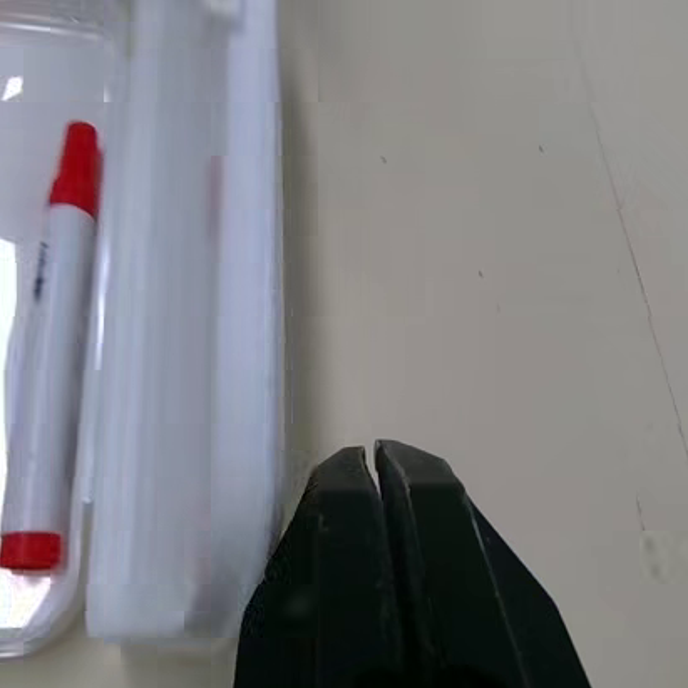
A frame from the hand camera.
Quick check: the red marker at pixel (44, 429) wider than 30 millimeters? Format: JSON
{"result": false}
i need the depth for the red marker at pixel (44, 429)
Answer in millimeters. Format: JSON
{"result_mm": 158}
